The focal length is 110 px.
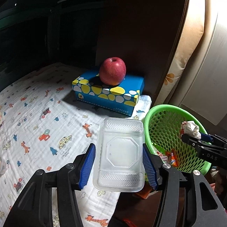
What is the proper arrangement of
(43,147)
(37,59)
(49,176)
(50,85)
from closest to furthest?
1. (49,176)
2. (43,147)
3. (50,85)
4. (37,59)

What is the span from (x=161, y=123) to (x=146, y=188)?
32.6cm

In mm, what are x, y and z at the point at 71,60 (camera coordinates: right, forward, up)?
(-300, 657, 378)

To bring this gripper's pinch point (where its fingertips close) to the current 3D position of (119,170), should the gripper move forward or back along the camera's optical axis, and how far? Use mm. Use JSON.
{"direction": "back", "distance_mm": 22}

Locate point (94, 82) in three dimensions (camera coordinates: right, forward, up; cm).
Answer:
(-6.3, 33.5, 10.0)

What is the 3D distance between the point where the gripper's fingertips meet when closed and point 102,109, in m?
0.254

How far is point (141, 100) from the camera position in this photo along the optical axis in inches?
16.44

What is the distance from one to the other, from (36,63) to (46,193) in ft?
2.655

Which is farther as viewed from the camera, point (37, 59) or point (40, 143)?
point (37, 59)

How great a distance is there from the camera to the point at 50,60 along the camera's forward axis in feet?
2.102

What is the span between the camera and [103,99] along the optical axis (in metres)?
0.342

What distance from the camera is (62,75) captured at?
534mm

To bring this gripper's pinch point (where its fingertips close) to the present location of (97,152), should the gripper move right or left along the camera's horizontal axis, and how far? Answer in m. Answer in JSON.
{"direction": "left", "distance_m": 0.023}

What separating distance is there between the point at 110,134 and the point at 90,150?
3.8 cm

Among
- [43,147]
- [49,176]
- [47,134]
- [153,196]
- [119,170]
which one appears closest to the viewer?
[49,176]

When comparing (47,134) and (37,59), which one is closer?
(47,134)

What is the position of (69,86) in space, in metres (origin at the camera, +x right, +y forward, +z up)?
(-0.202, 0.463, 0.129)

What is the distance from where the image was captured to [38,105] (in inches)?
14.15

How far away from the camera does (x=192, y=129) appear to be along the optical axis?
176 mm

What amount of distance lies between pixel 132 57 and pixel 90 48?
325 millimetres

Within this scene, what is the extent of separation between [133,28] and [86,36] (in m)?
0.343

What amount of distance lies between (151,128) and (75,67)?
1.872 ft

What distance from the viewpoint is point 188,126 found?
0.182m

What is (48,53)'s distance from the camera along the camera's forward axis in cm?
59.4

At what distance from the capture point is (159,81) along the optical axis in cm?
38.5

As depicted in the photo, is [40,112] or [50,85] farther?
[50,85]

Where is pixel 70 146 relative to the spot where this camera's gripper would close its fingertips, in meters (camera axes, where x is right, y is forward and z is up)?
(-0.121, 0.137, -0.046)
